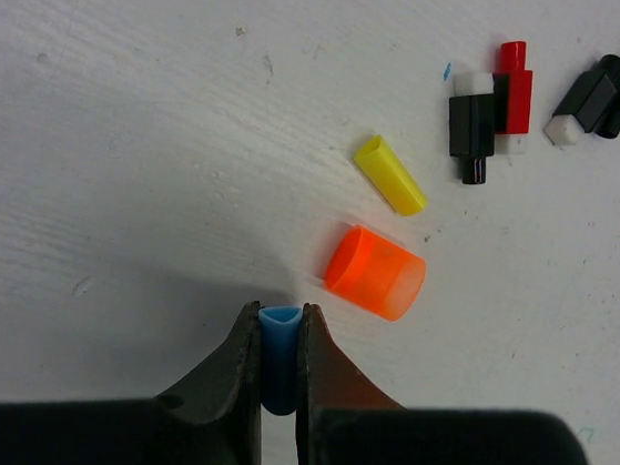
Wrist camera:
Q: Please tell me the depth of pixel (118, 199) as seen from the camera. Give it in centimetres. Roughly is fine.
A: 13 cm
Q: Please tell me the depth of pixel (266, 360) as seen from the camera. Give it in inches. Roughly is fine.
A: 5 in
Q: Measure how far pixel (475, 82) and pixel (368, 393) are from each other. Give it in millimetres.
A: 122 mm
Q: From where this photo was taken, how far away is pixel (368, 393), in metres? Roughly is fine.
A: 0.08 m
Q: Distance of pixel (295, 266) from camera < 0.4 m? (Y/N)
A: Y
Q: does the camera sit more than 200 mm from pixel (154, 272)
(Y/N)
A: N
